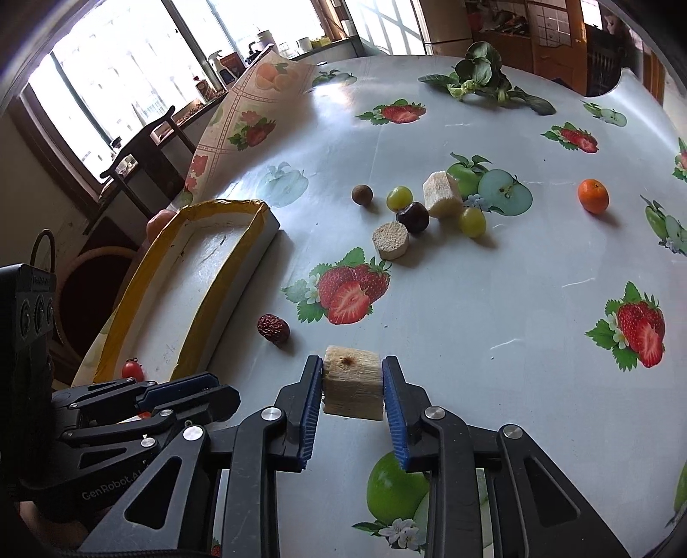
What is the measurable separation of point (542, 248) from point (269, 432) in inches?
8.89

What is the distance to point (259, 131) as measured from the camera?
386 millimetres

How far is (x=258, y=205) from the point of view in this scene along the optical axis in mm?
260

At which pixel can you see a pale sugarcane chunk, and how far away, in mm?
(352,386), 117 mm

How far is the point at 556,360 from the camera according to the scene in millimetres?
130

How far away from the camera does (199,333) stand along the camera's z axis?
200 mm

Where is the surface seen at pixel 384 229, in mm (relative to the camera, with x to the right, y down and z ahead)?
(28, -55, 217)

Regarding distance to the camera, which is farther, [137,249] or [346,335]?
[137,249]

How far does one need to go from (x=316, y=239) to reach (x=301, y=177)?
11.3cm

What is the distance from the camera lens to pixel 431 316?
0.181 meters

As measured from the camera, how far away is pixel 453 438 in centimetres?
6.6

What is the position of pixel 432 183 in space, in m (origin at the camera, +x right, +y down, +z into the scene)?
(0.071, -0.098, 0.209)

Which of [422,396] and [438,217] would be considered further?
[438,217]

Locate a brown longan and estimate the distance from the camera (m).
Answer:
(362, 194), 0.245 m

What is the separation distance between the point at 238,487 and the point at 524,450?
79 mm

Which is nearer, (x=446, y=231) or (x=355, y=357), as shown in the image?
(x=355, y=357)

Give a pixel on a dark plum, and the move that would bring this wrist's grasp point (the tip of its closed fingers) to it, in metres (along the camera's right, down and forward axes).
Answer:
(413,216), offset (0.051, -0.102, 0.079)

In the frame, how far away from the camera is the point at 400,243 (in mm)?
206

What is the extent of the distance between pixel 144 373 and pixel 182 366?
5.08 inches

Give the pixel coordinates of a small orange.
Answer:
(593,195)

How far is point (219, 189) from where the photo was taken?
37.8 cm
